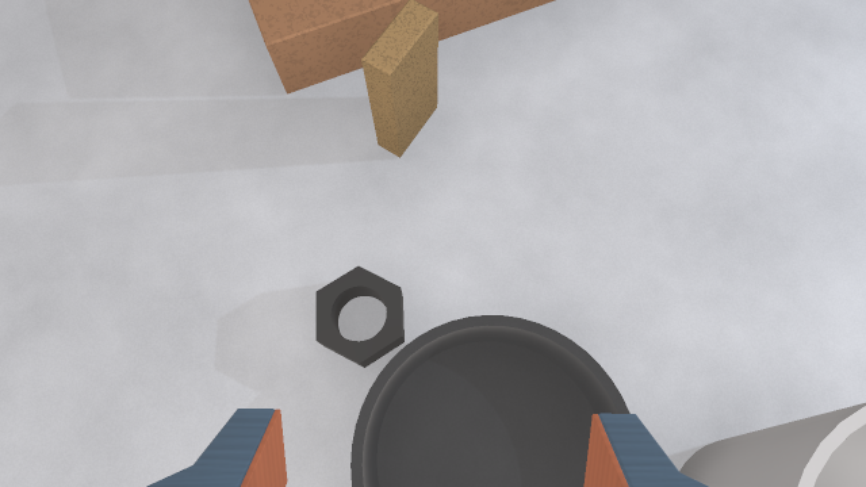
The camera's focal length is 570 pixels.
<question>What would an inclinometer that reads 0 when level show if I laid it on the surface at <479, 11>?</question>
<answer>approximately 90°</answer>
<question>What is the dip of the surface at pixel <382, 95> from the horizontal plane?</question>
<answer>approximately 90°</answer>
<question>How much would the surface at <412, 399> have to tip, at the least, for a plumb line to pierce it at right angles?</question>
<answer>approximately 0°</answer>
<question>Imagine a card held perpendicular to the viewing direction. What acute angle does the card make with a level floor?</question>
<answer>approximately 18°</answer>
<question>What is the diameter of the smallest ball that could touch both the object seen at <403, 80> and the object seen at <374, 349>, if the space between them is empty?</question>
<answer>approximately 2.2 inches</answer>
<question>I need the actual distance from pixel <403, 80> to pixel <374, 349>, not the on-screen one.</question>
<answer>approximately 3.9 inches</answer>
